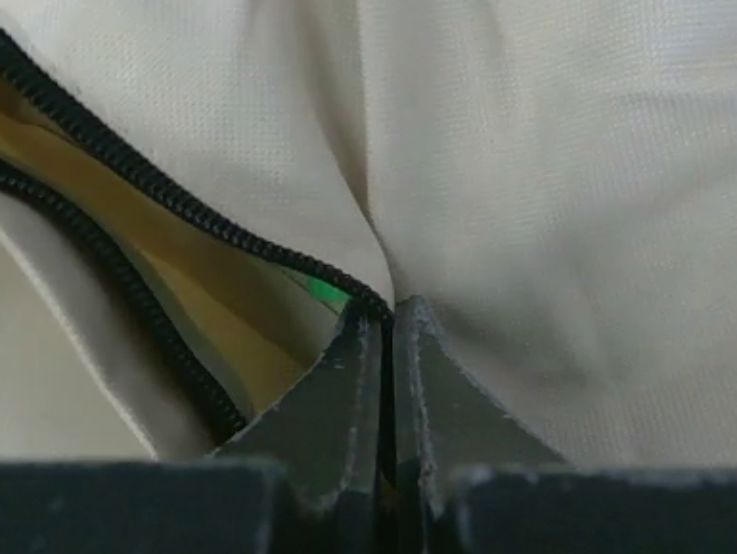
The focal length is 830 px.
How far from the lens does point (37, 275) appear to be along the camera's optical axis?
5.34 inches

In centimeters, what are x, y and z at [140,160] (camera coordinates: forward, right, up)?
(13.4, -3.7, 1.9)

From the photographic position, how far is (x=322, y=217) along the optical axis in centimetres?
13.9

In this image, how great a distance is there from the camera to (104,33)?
132 millimetres

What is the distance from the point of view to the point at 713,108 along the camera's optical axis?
13.5cm

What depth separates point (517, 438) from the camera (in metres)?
0.086

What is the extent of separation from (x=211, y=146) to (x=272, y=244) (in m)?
0.019

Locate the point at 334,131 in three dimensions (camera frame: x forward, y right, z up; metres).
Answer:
(0.142, -0.006, 0.025)

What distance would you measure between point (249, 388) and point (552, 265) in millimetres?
58

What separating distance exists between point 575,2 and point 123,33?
0.075 m

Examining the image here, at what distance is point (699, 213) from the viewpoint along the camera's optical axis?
141 millimetres

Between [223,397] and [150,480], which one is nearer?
[150,480]

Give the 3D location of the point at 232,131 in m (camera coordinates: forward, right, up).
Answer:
(0.134, -0.022, 0.024)

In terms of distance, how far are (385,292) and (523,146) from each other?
3.5 centimetres

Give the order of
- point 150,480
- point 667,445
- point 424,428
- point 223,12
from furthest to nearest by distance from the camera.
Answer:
point 667,445, point 223,12, point 424,428, point 150,480

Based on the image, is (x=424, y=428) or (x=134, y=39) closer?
(x=424, y=428)

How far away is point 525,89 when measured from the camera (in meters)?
0.140

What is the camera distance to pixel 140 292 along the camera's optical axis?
5.67 inches

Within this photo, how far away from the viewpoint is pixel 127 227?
0.152m

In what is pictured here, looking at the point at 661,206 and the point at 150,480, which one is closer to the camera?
the point at 150,480

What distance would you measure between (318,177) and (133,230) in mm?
38

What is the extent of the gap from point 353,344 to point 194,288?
47 mm

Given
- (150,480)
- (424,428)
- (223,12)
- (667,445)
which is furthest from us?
(667,445)
